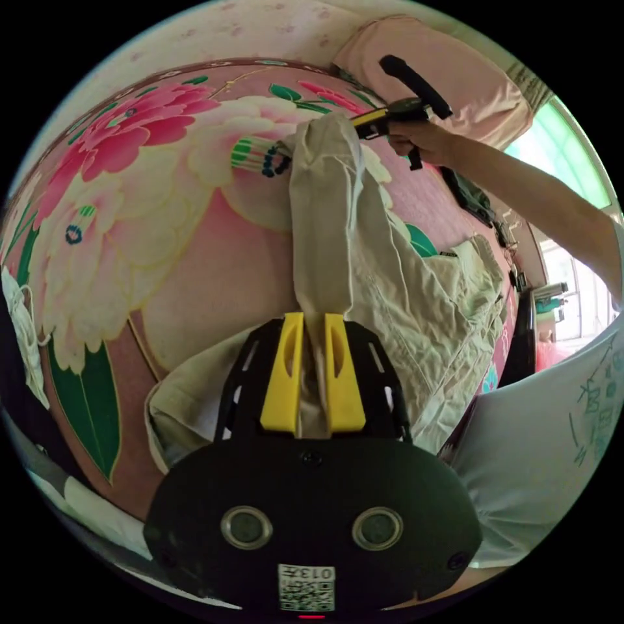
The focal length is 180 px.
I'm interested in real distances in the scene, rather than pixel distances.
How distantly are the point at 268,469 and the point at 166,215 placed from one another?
0.844 feet

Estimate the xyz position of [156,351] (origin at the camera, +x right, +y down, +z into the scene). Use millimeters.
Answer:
(-151, 32, 134)

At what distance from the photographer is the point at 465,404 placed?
0.743ft

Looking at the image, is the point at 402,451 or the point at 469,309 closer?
the point at 402,451

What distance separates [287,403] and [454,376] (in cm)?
28.1

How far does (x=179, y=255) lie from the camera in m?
0.16

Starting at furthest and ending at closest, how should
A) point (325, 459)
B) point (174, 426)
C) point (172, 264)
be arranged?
point (172, 264) → point (174, 426) → point (325, 459)

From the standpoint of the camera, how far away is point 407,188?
1.085ft

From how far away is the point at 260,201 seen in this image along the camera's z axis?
199mm

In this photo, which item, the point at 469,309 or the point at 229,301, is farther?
the point at 469,309

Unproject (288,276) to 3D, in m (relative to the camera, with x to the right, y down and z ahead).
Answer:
(-0.028, -0.044, 0.193)

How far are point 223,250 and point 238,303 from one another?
0.06m

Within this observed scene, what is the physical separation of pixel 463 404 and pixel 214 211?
0.46 metres

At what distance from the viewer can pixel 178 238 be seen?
0.16 meters

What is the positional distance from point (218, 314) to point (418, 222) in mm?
387

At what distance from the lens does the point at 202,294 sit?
159 mm

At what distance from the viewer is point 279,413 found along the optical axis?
0.209 feet

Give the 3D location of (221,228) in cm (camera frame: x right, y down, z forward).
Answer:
(-10.5, -10.0, 17.6)

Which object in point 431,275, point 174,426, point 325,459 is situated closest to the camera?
point 325,459

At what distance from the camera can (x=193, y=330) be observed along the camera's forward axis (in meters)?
0.15

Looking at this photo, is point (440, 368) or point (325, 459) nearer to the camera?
point (325, 459)

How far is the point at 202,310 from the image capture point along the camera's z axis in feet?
0.52

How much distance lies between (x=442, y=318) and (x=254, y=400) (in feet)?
0.80
